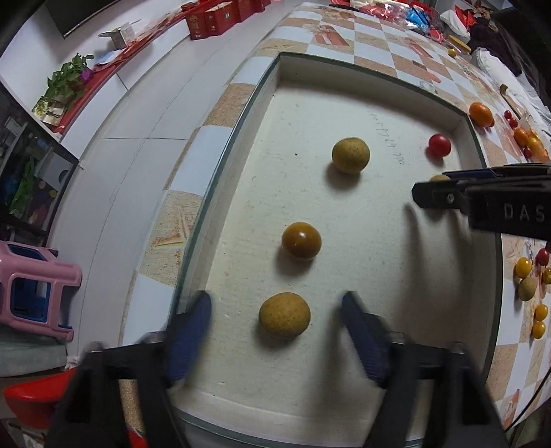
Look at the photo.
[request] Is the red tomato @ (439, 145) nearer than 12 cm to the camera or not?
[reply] no
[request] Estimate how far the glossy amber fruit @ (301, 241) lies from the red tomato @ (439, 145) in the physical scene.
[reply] approximately 15.6 cm
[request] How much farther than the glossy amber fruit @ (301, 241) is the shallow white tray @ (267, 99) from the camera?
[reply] approximately 5.4 cm
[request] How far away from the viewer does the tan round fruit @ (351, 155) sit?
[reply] approximately 13.1 cm
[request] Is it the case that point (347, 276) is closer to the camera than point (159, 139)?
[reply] yes
